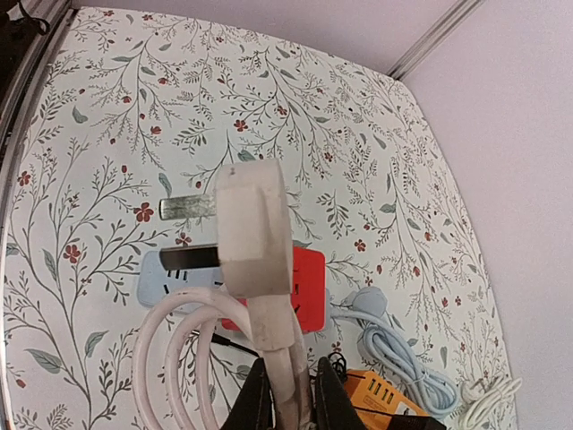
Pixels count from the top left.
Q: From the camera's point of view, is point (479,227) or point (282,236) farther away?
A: Looks like point (479,227).
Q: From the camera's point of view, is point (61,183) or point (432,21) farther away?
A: Looks like point (432,21).
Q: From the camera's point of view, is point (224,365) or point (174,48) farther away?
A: Looks like point (174,48).
